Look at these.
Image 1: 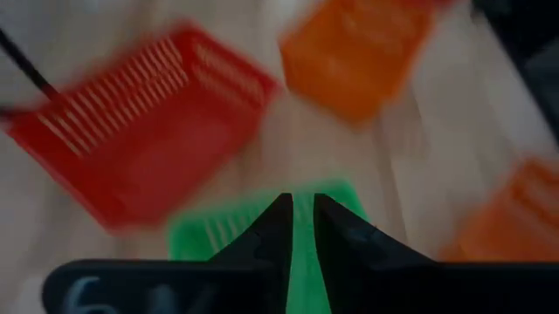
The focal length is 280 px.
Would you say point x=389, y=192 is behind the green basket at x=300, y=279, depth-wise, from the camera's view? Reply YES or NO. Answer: YES
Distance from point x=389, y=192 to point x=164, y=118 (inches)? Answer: 8.3 inches
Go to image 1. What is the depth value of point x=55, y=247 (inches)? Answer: 7.6 inches
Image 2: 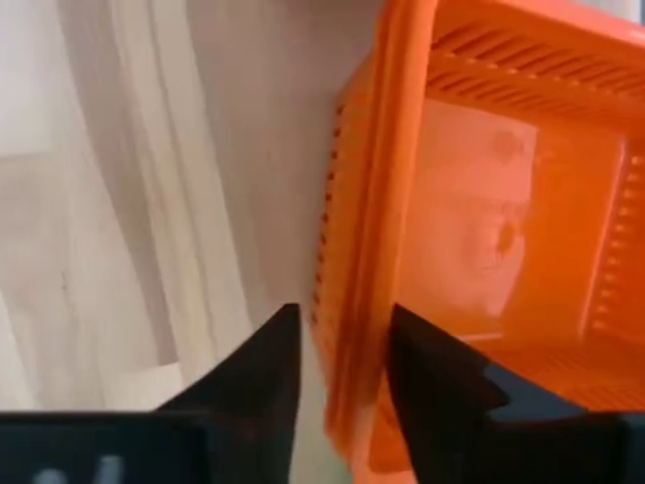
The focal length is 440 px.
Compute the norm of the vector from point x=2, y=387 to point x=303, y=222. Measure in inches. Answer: 8.7 inches
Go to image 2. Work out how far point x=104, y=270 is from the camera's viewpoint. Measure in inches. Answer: 10.8 inches
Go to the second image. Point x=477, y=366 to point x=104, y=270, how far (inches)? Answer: 10.3 inches
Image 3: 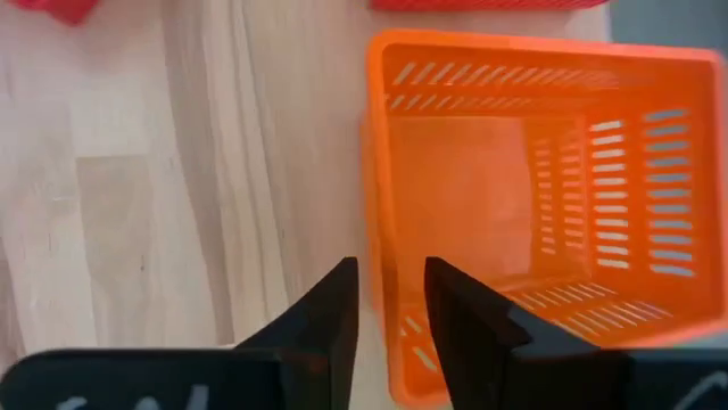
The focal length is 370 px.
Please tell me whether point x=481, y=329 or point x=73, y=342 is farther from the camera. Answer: point x=73, y=342
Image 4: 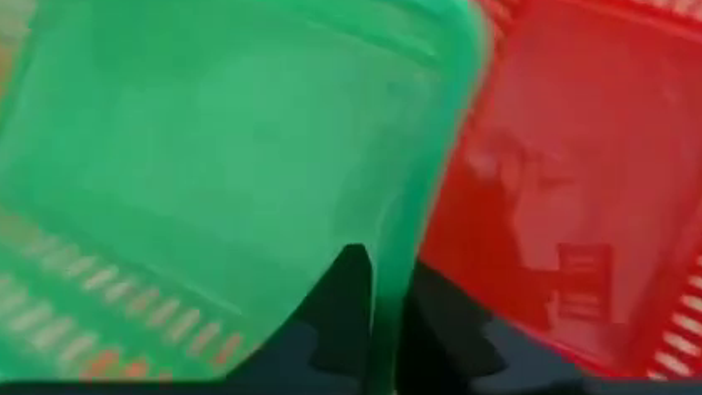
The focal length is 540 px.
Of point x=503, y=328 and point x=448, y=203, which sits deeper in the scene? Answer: point x=448, y=203
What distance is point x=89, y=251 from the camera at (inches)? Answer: 7.0 inches
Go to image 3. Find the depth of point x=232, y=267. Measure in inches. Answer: 11.5 inches
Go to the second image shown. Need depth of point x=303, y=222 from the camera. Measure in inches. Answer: 12.6 inches
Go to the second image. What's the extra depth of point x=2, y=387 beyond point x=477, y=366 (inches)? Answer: 7.5 inches
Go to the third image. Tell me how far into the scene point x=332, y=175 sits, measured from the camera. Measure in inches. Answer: 6.4 inches
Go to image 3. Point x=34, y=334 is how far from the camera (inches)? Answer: 9.9 inches
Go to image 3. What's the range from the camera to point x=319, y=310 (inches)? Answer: 2.8 inches
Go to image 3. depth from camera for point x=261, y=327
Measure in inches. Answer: 11.8 inches
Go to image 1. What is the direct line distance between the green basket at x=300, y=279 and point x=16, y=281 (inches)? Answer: 7.3 inches
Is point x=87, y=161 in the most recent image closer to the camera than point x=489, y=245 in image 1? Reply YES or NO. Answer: YES
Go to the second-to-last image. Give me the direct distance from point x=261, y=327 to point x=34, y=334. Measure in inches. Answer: 6.0 inches
